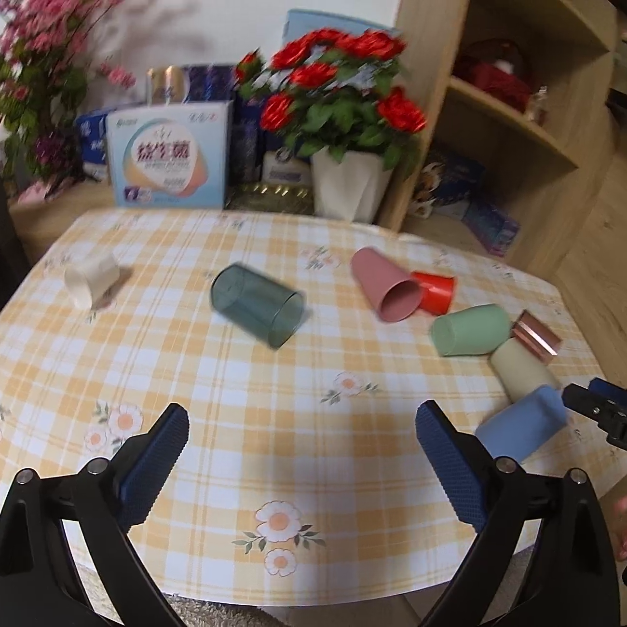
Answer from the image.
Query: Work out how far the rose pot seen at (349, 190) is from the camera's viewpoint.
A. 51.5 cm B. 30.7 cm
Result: A
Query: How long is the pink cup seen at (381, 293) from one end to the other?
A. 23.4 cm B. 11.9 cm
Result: B
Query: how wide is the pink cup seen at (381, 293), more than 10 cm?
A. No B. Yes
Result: A
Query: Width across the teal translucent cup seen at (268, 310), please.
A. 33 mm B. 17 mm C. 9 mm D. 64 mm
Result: D
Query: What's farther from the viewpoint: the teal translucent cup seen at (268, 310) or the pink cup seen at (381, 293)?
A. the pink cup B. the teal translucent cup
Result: A
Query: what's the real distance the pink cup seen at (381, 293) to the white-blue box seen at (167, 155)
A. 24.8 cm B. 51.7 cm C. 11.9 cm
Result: B
